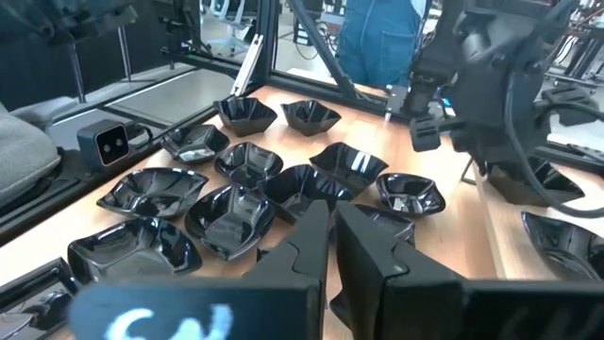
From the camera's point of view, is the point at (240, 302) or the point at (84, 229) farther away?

The point at (84, 229)

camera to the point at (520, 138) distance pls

Approx. 29.4 cm

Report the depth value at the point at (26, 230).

Approx. 28.3 cm

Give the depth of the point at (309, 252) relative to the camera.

Approx. 6.8 cm

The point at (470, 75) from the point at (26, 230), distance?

Approx. 43.0 cm

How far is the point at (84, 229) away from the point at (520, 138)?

Approx. 42.8 cm

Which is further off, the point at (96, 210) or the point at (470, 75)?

The point at (96, 210)

